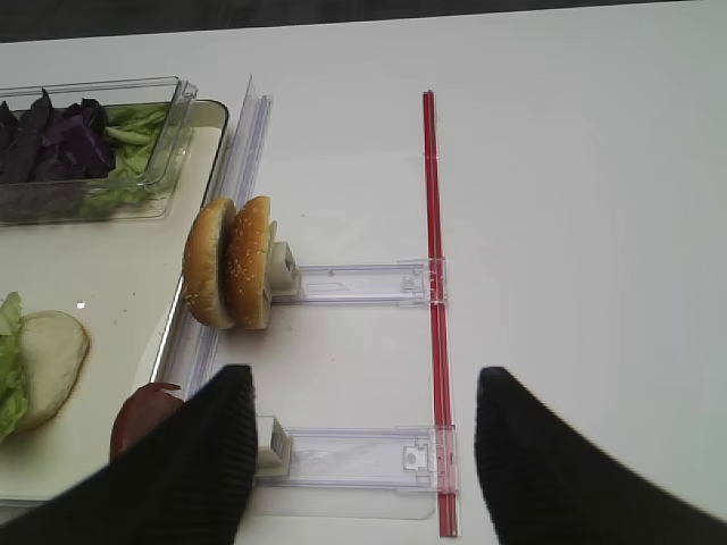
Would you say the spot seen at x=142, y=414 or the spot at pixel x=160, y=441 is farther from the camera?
the spot seen at x=142, y=414

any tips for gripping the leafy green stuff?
pinch lightly so the leaves don't tear

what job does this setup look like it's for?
putting together a burger or sandwich

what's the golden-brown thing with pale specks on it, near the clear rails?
a burger bun

